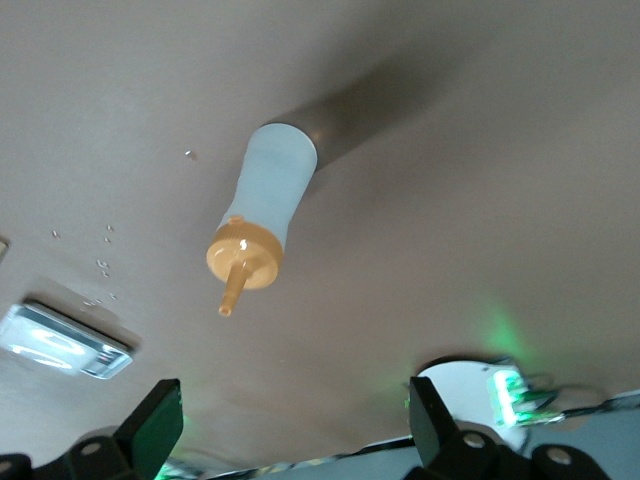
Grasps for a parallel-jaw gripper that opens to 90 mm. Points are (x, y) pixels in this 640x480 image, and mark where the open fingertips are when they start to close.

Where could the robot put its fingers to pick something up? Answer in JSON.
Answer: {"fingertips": [[200, 266], [289, 256]]}

